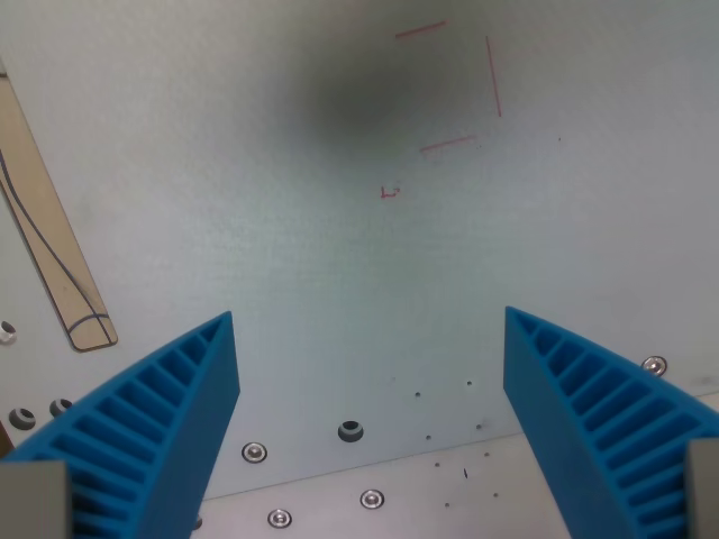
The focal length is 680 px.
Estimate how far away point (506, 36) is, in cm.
35.9
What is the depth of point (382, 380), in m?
0.427
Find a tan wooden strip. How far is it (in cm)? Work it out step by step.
Position in the image: (45, 226)
Endpoints: (18, 225), (62, 206)
Apparent span = sqrt((62 - 18)**2 + (225 - 206)**2) = 48 px
True span ~ 2.9 cm
Distance from the camera = focal length * true span / apparent span = 680 * 2.9 / 48 = 41.1 cm
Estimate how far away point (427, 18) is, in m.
0.356
